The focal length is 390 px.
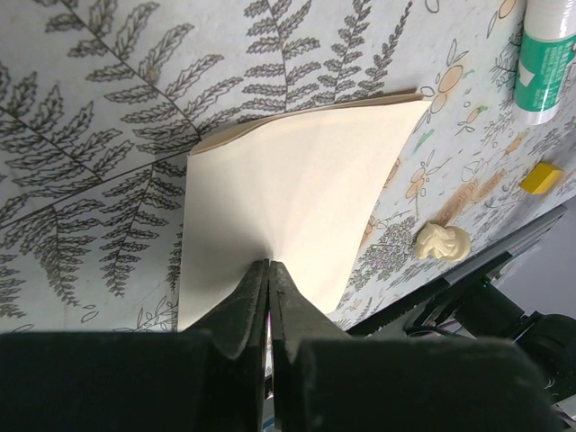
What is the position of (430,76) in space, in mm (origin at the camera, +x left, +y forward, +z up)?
(-50, 139, 49)

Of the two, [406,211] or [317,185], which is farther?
[406,211]

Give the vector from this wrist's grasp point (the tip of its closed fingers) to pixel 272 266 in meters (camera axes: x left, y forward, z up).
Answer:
(-0.003, -0.013, 0.002)

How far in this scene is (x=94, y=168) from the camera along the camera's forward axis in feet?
0.264

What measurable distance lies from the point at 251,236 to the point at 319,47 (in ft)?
0.210

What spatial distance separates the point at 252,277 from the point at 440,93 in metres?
0.101

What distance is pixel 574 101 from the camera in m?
0.272

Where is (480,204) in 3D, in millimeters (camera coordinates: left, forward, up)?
(-143, 294, 8)

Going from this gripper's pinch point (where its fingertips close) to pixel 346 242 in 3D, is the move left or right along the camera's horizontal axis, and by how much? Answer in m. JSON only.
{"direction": "right", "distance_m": 0.036}

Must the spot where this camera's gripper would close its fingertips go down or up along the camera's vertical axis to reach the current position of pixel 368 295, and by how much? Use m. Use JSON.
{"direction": "down", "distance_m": 0.035}

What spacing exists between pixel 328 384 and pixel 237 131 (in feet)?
0.256

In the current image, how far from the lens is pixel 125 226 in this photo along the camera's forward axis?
0.315 ft

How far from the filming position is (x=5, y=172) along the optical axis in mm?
70

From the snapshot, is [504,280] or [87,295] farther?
[504,280]

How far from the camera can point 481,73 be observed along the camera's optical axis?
161 mm

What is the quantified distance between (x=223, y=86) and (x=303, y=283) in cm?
11.9

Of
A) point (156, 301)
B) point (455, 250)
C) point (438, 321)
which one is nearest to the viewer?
point (156, 301)

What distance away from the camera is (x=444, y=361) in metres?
0.033

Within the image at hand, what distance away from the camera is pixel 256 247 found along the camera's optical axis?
5.52 inches

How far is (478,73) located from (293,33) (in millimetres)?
104

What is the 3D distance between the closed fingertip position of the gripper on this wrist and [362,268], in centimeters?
9.3

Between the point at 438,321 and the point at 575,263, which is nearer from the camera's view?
the point at 438,321

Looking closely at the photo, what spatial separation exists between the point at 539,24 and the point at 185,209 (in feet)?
0.469

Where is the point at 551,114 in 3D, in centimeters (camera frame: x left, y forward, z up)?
(-12.5, 18.8, 4.8)

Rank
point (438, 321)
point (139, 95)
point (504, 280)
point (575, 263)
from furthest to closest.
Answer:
point (504, 280) → point (575, 263) → point (438, 321) → point (139, 95)

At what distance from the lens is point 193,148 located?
0.093 metres

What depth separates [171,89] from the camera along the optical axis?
8.0 centimetres
